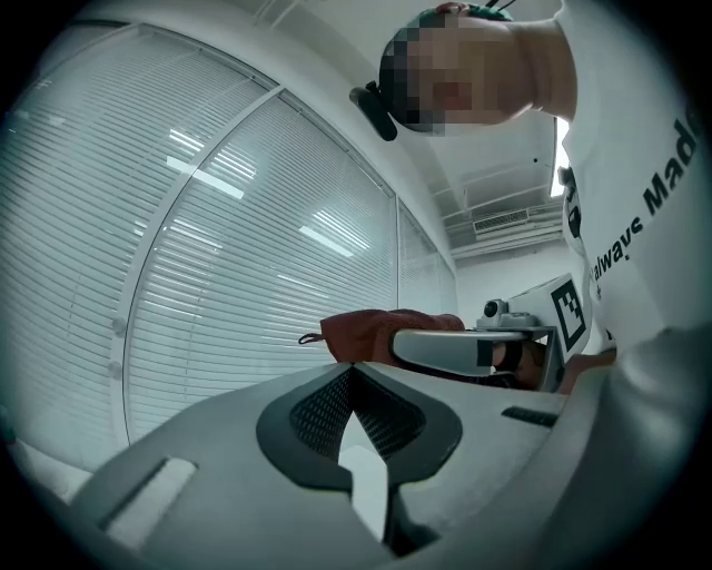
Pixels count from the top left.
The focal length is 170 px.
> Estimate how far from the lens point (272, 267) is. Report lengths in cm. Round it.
around 50 centimetres
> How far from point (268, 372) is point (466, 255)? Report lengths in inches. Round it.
around 115 inches
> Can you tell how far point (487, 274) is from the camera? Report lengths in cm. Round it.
around 237 centimetres
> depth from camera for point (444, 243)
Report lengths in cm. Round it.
around 228 centimetres
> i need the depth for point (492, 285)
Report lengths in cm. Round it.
around 227 centimetres
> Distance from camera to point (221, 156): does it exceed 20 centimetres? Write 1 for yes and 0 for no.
1
